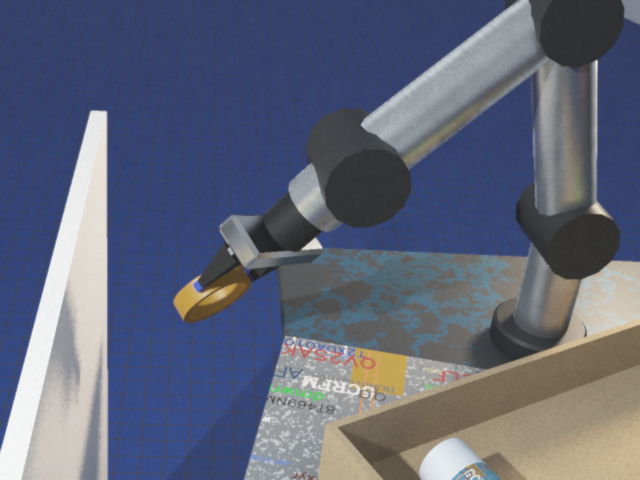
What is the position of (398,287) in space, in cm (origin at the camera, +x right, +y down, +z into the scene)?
(11.0, 6.6, 140.4)

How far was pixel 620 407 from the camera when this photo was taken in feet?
3.995

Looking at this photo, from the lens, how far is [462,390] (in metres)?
1.112

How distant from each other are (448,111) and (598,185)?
2412 millimetres

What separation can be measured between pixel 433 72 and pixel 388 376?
0.384 m

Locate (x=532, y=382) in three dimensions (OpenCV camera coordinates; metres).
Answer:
(0.250, 0.168, 1.181)

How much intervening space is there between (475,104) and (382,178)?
0.127 m

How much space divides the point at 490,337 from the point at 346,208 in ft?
1.210

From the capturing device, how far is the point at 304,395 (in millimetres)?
1179

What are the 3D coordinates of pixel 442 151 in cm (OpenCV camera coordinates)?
(41.8, -30.2, 342.5)

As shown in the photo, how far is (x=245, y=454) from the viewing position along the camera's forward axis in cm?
206.4

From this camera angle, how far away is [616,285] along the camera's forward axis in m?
1.471

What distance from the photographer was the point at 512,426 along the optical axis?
3.826 feet

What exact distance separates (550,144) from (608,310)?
14.65 inches

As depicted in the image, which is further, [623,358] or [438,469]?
[623,358]

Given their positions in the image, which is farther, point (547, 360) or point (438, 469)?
point (547, 360)

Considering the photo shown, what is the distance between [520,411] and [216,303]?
385 mm

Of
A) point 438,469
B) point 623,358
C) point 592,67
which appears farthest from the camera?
point 623,358

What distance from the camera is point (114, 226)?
277.9 cm

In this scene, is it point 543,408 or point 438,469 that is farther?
point 543,408

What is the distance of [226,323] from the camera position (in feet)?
8.026

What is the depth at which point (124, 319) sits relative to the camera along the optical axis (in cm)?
241.6

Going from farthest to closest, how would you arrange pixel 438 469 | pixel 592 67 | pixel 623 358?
pixel 623 358, pixel 592 67, pixel 438 469
